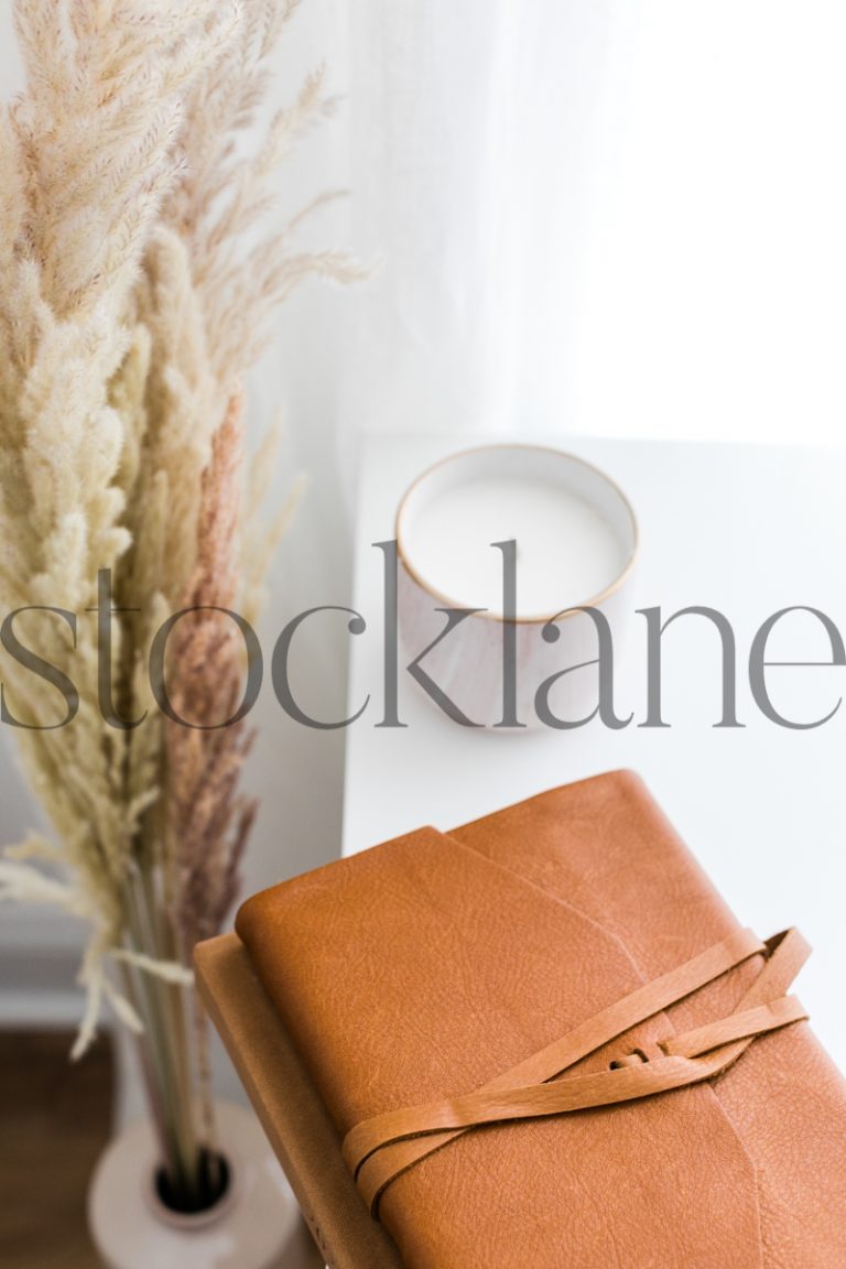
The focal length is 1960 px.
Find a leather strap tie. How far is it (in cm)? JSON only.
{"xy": [608, 1086], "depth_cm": 55.9}
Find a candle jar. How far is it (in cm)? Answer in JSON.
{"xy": [512, 584], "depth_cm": 67.5}
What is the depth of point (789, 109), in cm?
68.6
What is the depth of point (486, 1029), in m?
0.57
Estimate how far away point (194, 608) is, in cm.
68.7
